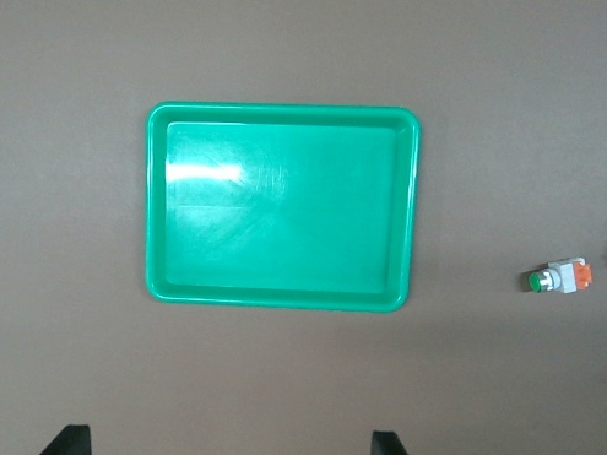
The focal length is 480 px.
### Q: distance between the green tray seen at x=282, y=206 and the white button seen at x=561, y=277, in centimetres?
35.9 centimetres

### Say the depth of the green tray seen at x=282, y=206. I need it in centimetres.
61.8 centimetres

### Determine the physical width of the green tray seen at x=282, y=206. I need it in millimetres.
338 millimetres

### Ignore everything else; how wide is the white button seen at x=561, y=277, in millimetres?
38 millimetres

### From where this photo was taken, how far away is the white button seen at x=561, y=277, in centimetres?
58.6 centimetres

